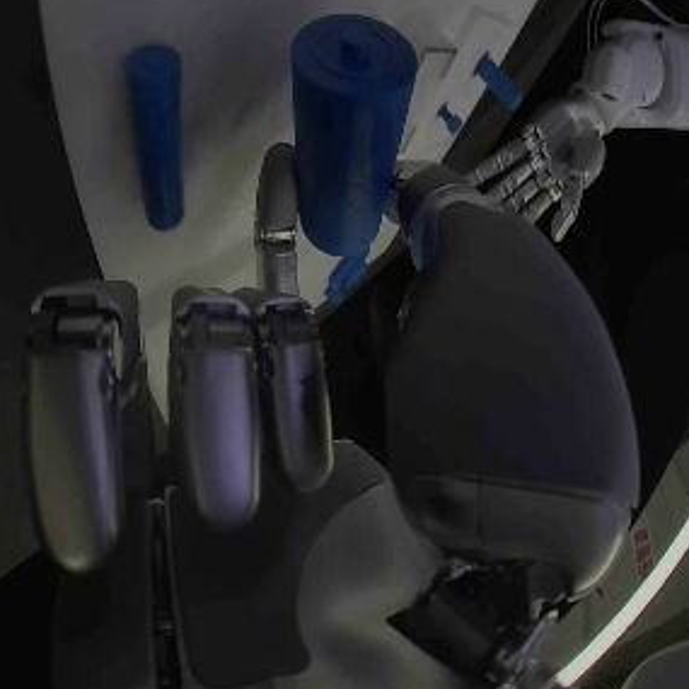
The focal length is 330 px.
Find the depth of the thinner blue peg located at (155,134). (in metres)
0.067
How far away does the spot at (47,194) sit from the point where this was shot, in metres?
0.068
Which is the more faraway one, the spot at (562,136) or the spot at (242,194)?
spot at (562,136)
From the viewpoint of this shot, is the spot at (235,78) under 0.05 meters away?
no
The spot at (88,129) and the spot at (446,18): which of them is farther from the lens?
spot at (446,18)
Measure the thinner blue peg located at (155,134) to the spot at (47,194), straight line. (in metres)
0.043
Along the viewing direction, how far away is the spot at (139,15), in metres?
0.050
